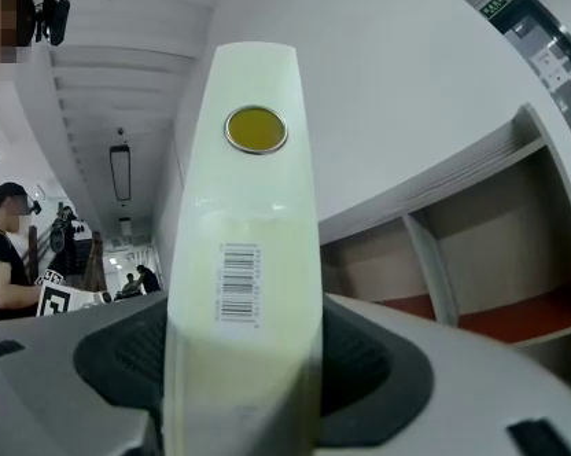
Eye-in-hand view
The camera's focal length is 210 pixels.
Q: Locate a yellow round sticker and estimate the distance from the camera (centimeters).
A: (254, 129), 9 cm
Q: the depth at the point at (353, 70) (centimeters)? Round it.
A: Looks like 46 cm.
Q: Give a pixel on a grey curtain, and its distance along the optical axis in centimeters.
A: I don't see a grey curtain.
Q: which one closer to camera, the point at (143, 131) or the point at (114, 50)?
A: Closer: the point at (114, 50)
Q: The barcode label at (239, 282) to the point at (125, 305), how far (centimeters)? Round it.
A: My estimate is 4 cm.
